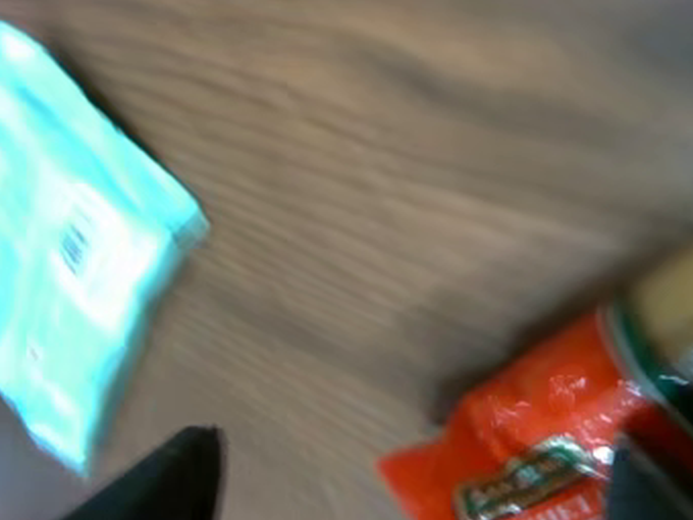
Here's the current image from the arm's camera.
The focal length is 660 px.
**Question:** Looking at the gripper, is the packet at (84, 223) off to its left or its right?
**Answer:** Left.

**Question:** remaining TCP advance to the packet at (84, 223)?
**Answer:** Approximately 0.09 m.

